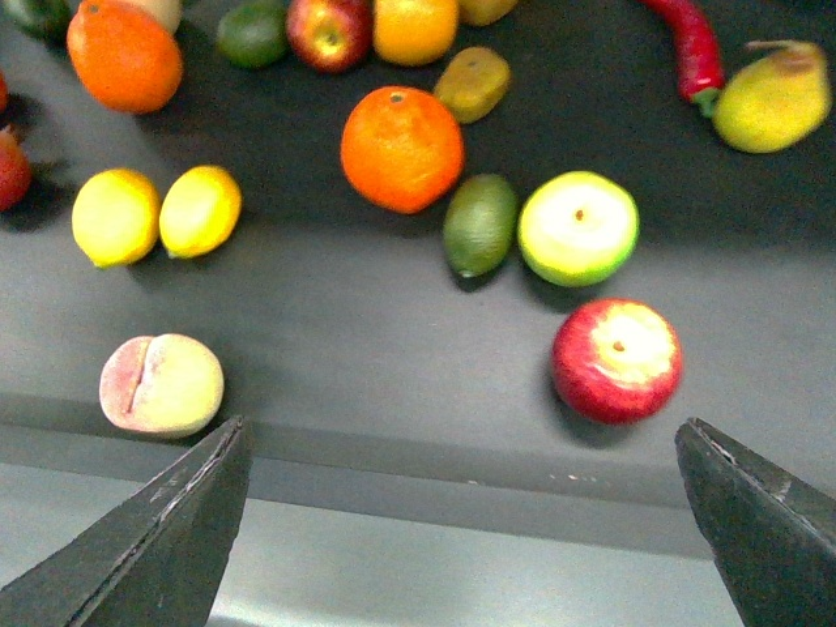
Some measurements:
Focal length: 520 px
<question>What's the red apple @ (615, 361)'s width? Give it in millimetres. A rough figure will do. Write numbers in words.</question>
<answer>Eighty-one millimetres.</answer>
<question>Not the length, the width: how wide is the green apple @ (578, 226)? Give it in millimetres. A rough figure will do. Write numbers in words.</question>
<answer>Eighty-eight millimetres.</answer>
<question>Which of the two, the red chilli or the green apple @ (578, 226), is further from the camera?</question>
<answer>The red chilli.</answer>
